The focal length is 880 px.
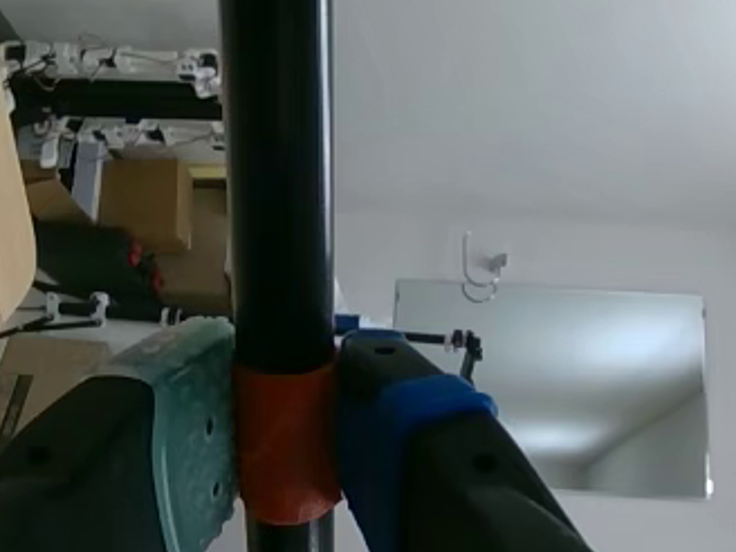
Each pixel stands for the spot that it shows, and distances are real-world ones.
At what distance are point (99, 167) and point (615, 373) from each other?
163.2 centimetres

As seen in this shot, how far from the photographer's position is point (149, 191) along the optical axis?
96.48 inches

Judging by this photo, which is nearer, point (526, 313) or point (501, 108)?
point (501, 108)

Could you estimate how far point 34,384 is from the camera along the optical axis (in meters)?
2.153

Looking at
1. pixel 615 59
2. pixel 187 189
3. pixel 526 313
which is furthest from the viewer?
pixel 526 313

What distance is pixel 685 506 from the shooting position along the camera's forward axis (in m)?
2.544

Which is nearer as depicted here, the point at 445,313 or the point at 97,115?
the point at 97,115

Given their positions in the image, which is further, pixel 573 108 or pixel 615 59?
pixel 573 108

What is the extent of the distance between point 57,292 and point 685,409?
6.054ft

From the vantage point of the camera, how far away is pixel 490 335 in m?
2.764

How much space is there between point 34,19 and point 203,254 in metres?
0.824

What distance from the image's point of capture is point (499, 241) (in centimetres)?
283.5

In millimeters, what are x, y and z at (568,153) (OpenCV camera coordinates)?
(550, -333, 2431)

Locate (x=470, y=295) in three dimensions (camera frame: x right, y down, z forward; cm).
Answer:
(32.4, 6.3, 280.2)

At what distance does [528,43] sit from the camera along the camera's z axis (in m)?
1.993

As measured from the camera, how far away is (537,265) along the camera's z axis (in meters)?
2.802

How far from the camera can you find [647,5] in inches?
71.90

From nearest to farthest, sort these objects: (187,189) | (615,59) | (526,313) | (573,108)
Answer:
(615,59)
(573,108)
(187,189)
(526,313)

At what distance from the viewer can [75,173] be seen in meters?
2.355

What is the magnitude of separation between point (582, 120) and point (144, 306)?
4.172 ft

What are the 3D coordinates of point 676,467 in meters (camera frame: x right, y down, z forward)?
(0.922, 0.574, 2.586)

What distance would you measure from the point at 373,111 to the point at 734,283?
1273 millimetres

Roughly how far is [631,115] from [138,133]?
3.976 feet
